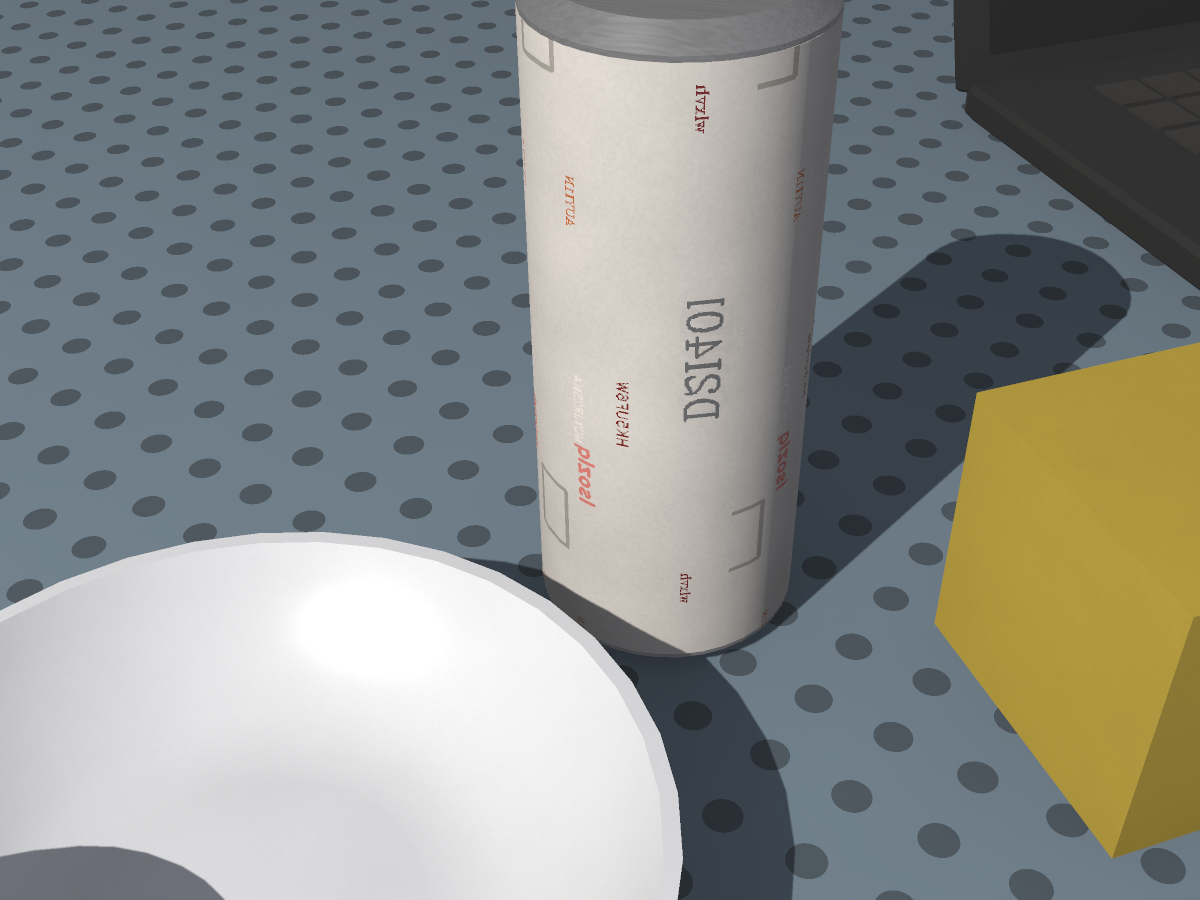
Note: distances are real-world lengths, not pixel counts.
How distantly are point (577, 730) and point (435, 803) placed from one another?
31mm

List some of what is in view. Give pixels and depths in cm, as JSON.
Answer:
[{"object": "can", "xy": [673, 302], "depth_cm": 23.6}]

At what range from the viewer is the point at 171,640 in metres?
0.275

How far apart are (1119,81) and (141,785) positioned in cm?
39.4

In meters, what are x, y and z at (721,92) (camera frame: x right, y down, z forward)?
(0.018, -0.054, 0.214)

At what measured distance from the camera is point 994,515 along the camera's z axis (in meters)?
0.266

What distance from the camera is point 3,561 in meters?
0.318

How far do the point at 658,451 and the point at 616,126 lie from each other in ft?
0.204

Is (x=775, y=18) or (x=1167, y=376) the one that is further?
(x=1167, y=376)

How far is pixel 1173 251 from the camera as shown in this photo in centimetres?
40.7

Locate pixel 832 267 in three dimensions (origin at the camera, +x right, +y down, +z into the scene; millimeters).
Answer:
(68, -53, 416)

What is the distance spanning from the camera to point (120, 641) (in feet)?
0.891

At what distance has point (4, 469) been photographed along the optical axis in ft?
1.130

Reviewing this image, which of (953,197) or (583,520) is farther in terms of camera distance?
(953,197)

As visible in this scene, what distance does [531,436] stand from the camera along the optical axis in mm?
352

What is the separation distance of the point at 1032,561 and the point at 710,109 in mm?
103

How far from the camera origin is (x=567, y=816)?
24.4 centimetres

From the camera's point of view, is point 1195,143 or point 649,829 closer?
point 649,829
